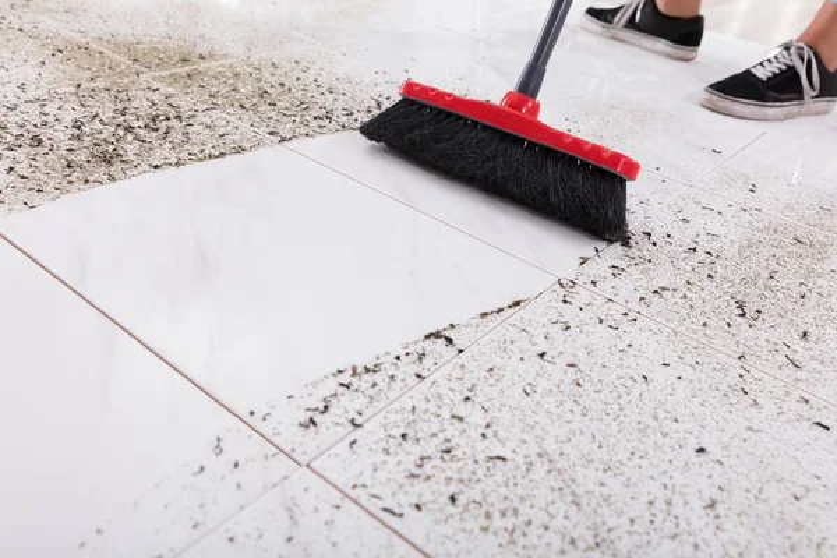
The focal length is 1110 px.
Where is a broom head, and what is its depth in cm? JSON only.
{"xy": [511, 155], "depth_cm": 123.3}
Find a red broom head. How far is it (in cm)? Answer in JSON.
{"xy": [523, 124], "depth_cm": 122.7}
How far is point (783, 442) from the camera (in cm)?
96.3
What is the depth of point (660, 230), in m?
1.24
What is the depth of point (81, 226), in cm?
107.9
